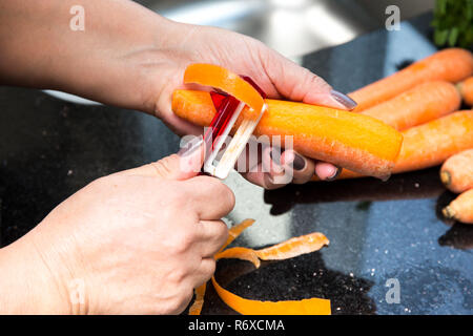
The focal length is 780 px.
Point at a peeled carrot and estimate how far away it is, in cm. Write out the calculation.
Location: (313, 130)
Opposite edges: (172, 99), (397, 151)
Span in pixels = sqrt((397 - 172)^2 + (151 - 99)^2) = 231 px
Actual span ≈ 15.8 cm
Distance from the camera = focal length * actual span / span in pixels = 780 * 15.8 / 231 = 53.4 cm
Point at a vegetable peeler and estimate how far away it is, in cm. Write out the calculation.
Location: (222, 129)
Opposite edges: (212, 175), (248, 77)
Span in pixels = sqrt((248 - 212)^2 + (175 - 77)^2) = 104 px
Actual span ≈ 6.9 cm
Distance from the camera = focal length * actual span / span in pixels = 780 * 6.9 / 104 = 51.8 cm
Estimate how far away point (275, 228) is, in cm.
59.3
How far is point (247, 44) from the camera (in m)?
0.587
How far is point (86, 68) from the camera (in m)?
0.594
